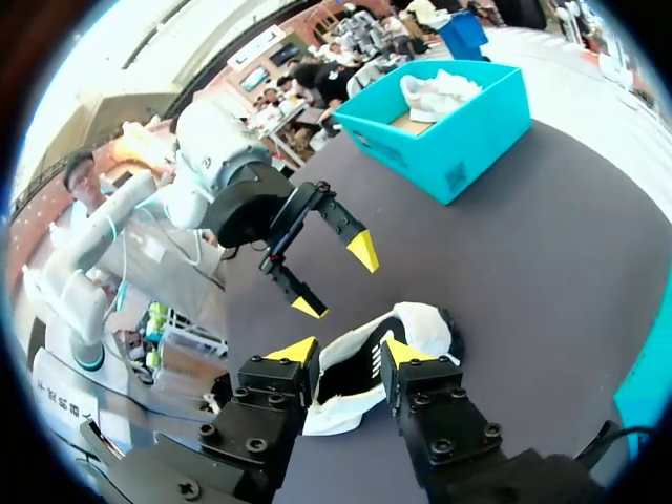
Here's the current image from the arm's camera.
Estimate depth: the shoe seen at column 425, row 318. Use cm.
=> 19 centimeters
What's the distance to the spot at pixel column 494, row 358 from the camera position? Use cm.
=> 20 centimeters
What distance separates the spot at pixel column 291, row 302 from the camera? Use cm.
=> 25 centimeters
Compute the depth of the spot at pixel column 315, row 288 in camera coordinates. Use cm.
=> 43 centimeters
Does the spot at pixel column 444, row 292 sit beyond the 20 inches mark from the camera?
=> no
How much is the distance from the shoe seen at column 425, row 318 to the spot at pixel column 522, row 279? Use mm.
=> 160 millimeters
